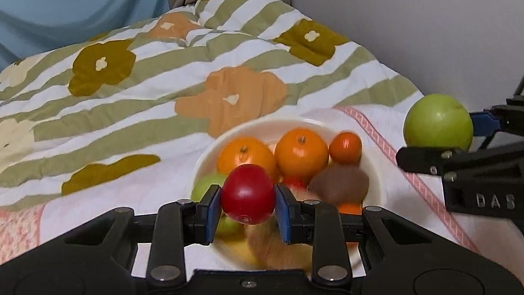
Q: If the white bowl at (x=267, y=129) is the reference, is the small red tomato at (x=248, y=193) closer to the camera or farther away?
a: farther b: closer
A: b
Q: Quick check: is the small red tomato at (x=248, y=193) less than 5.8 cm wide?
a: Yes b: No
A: a
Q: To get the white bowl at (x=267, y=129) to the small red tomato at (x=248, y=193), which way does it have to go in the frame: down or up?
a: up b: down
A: b
